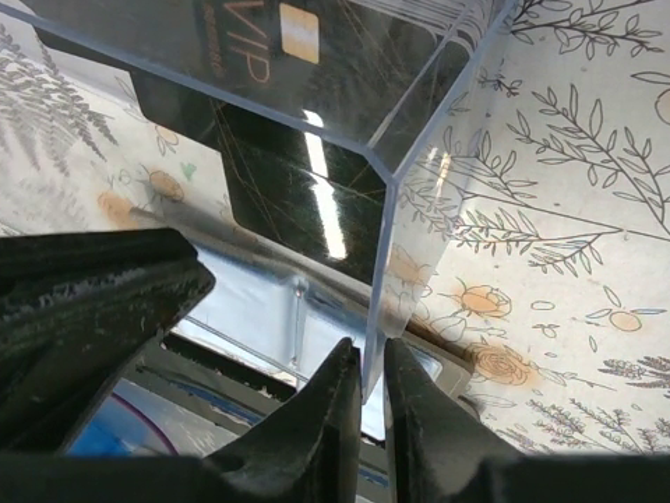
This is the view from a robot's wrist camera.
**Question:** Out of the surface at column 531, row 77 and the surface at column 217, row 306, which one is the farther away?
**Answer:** the surface at column 217, row 306

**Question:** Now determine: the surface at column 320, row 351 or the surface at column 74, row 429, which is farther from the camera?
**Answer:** the surface at column 320, row 351

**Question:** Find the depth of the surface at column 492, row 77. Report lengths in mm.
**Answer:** 139 millimetres

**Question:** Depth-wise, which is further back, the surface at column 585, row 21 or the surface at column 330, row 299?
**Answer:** the surface at column 330, row 299

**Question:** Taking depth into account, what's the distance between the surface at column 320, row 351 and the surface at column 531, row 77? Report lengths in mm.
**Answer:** 172 millimetres

